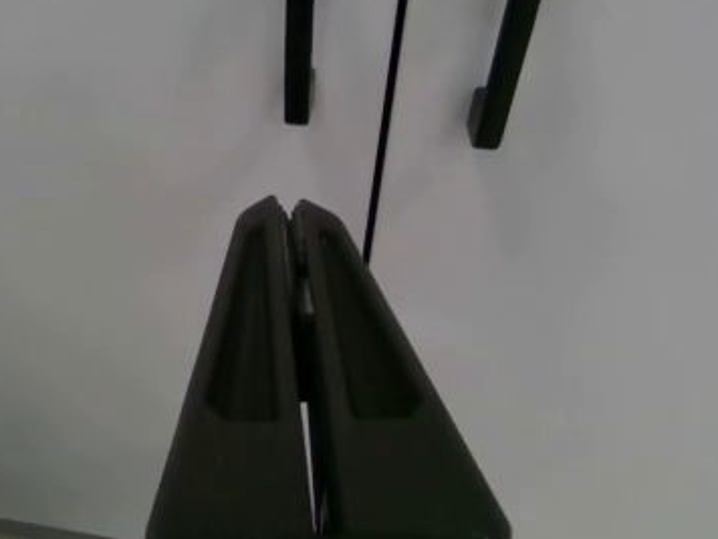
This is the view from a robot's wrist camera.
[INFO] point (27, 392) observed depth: 18.5 in
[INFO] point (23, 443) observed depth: 20.4 in
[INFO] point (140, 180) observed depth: 13.2 in
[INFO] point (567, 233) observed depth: 14.0 in
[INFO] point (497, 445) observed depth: 18.8 in
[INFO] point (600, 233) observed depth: 14.0 in
